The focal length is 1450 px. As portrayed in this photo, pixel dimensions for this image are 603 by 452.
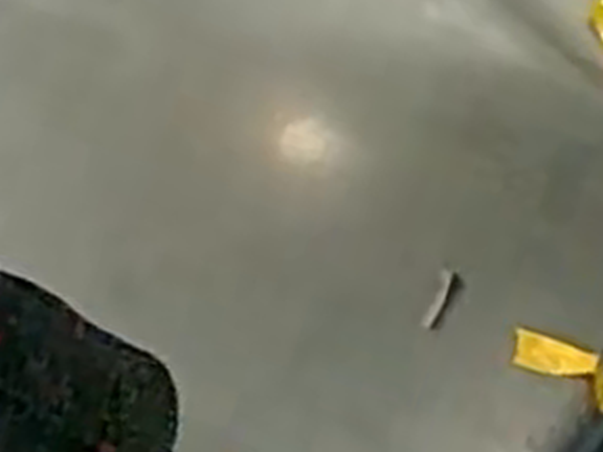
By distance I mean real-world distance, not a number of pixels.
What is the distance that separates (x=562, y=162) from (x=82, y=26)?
544mm

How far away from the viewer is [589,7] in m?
1.49

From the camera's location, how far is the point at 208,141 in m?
1.59

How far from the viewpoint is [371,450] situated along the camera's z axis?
1.46 m

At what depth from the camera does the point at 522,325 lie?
1473mm

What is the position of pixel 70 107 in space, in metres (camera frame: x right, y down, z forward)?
(-0.249, -0.128, 1.598)

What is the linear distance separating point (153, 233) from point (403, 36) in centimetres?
34.1

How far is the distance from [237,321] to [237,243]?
3.35 inches

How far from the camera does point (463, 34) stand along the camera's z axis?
61.06 inches

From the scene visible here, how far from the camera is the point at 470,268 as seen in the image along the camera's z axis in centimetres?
150.6

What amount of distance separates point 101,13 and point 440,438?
59.4cm

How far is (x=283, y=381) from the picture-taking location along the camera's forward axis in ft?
4.91

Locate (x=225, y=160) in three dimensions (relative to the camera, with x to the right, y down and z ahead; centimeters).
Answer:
(-8.2, -7.1, 158.3)

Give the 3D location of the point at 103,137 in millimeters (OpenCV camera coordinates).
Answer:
(-213, -96, 1593)

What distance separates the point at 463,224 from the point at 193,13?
38.2 centimetres

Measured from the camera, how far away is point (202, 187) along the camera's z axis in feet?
5.18

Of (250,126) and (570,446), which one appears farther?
(250,126)

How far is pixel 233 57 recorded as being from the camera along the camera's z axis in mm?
1603

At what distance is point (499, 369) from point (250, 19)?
0.47 metres
